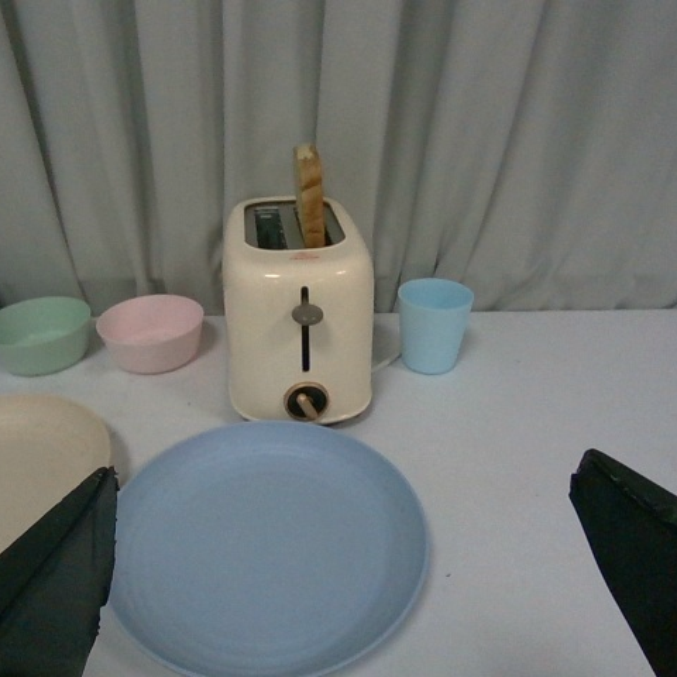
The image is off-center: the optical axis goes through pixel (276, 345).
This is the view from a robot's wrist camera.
Estimate the camera-relative 3D coordinates of the cream toaster. Units: m. Axes: x right, y down, z forward. (0.016, -0.034, 0.449)
